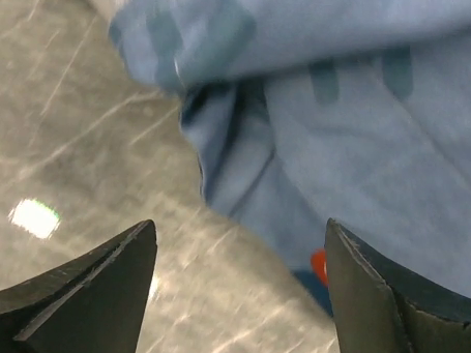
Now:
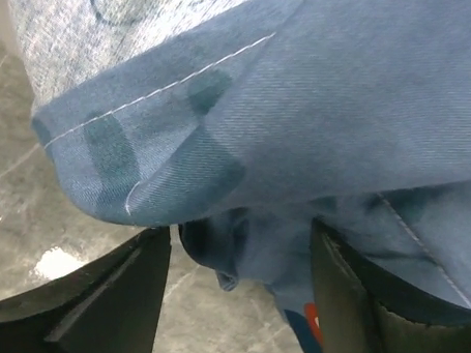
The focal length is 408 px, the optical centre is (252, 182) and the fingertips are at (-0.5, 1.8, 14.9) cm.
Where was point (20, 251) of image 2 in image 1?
[89, 202]
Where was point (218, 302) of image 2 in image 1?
[259, 257]
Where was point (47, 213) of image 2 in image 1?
[111, 172]
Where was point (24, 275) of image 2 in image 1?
[91, 224]
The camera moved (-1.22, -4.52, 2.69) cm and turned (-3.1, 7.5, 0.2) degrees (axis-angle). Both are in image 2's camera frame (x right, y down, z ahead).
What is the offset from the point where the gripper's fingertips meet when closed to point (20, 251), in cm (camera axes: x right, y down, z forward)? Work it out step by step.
Match in image 1: (89, 202)
Lens distortion: small
Corrected for the turn = (89, 202) rotated by (3.1, -7.5, -0.2) degrees = (24, 181)
Parallax in y = 181 - 251 = -70 px
Pixels from centre = 181 - 182 = -1 px
Depth = (focal length × move down - pixels from centre × move ahead) / parallax = (408 × (-4.52) - (-1) × 2.69) / (-70) = (-1844.16 - (-2.69)) / (-70) = -1841.47 / (-70) = 26.3 cm
Right of the camera ≈ -15.2 cm
Down from the camera ≈ 4.5 cm
Offset = (right, down, depth) - fingertips = (-15.2, 4.5, 26.3) - (-0.5, 1.8, 14.9) = (-14.7, 2.7, 11.4) cm
Would the fingertips close on that exact spot? no
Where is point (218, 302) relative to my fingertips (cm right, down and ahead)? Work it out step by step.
Match in image 1: (259, 257)
Lens distortion: small
Corrected for the turn = (259, 257) rotated by (3.1, -7.5, -0.2) degrees = (206, 235)
Parallax in y = 235 - 302 = -67 px
Pixels from centre = 235 - 182 = 53 px
Depth = (focal length × move down - pixels from centre × move ahead) / parallax = (408 × (-4.52) - 53 × 2.69) / (-67) = (-1844.16 - 142.57) / (-67) = -1986.73 / (-67) = 29.7 cm
Right of the camera = (x - centre x) × depth / focal length = (218 - 252) × 29.7 / 408 = -2.5 cm
Down from the camera = (y - centre y) × depth / focal length = (302 - 182) × 29.7 / 408 = 8.7 cm
Offset = (right, down, depth) - fingertips = (-2.5, 8.7, 29.7) - (-0.5, 1.8, 14.9) = (-2.0, 6.9, 14.8) cm
Would the fingertips close on that exact spot? no
